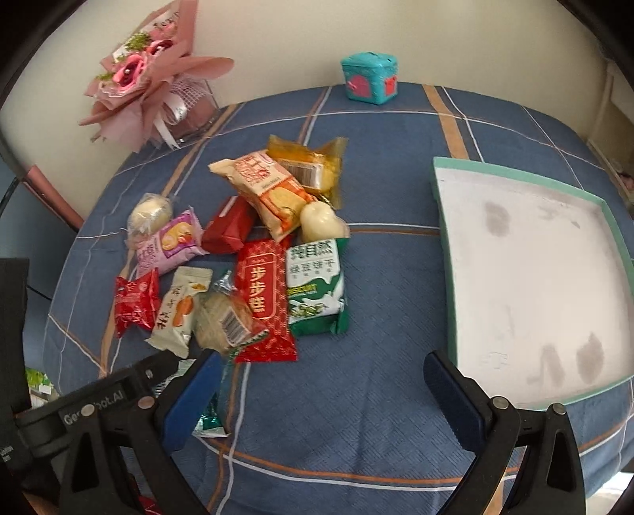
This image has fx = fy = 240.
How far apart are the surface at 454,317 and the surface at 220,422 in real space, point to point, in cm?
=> Approximately 18.8 cm
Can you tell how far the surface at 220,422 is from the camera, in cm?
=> Approximately 15.6 cm
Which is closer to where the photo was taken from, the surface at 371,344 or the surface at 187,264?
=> The surface at 371,344
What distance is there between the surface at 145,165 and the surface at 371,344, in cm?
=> Approximately 59.8 cm
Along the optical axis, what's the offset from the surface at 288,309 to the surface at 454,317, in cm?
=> Approximately -3.1 cm
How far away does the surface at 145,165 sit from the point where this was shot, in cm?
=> Approximately 41.2 cm
